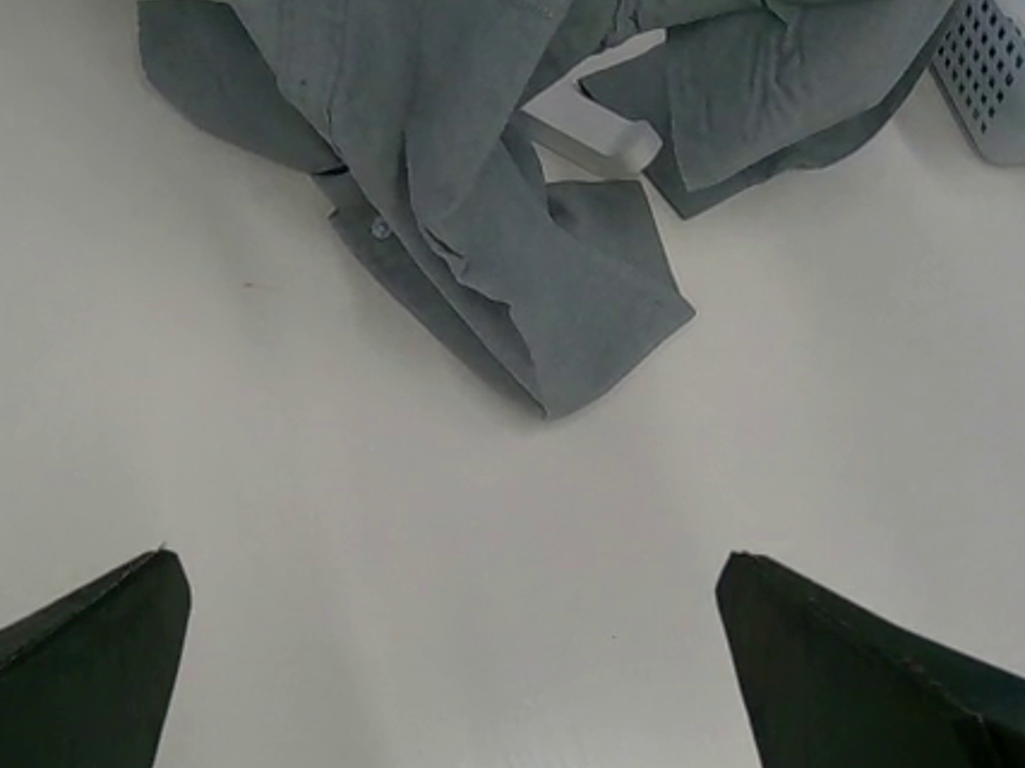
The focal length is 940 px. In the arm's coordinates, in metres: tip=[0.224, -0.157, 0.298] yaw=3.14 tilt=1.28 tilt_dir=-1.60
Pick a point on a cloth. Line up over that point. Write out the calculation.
Cloth: at (399, 10)
Spot straight below the gripper: (406, 765)
Gap right in the picture ≈ -0.018 m
Gap up in the picture ≈ 0.282 m
Picture right, in the arm's axes = (cos(yaw), sin(yaw)) = (cos(3.14), sin(3.14)) = (-1.000, 0.002)
Picture up, in the arm's axes = (-sin(yaw), cos(yaw)) = (-0.002, -1.000)
Move = gap right × picture right + gap up × picture up = -0.018 × (-1.000, 0.002) + 0.282 × (-0.002, -1.000) = (0.017, -0.282) m
Goal = tip + move = (0.224, -0.157) + (0.017, -0.282) = (0.241, -0.439) m
Distance to move = √(0.017² + (-0.282)²) = 0.283 m
Lined up already (within 0.02 m)? 0.283 ≥ 0.02, so no
